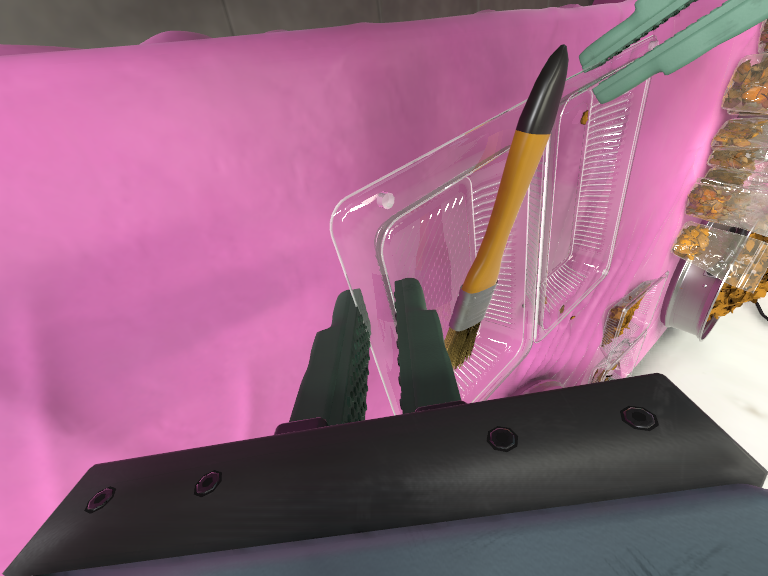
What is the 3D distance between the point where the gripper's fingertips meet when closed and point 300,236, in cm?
5.8

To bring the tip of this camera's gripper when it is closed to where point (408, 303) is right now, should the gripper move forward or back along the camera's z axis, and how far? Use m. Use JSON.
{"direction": "back", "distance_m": 0.026}

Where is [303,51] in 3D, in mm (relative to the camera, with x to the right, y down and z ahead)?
(-34, -100, 148)

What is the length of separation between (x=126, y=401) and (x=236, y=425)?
0.185 feet

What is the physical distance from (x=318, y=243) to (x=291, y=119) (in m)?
0.060

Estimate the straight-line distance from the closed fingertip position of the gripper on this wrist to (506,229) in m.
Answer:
0.076

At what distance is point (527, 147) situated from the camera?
0.150m

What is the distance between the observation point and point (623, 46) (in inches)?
6.90

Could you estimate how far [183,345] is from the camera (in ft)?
0.522

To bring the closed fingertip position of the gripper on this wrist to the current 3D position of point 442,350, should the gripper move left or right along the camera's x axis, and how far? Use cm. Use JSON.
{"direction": "right", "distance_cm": 1.7}

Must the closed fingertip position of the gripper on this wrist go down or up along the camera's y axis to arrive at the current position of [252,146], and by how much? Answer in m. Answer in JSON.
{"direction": "up", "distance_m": 0.067}

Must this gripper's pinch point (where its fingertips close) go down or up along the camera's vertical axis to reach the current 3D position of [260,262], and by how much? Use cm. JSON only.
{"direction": "up", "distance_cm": 1.9}

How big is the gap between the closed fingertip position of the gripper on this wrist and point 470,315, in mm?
70

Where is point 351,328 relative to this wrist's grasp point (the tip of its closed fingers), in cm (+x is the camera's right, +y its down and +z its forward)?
(-1.0, 0.7, -3.2)

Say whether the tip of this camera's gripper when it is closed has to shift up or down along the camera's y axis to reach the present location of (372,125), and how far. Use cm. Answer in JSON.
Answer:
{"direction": "up", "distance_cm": 9.0}

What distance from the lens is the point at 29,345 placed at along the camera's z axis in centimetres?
12.4

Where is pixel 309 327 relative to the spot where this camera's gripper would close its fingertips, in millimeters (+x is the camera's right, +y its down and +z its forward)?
(-42, 16, 47)

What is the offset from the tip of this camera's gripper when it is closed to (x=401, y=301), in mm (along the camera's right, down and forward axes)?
(7, -2, -23)

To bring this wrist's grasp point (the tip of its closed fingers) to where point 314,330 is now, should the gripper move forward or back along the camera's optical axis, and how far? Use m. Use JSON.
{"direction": "forward", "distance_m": 0.050}

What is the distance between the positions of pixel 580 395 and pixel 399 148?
0.168 meters
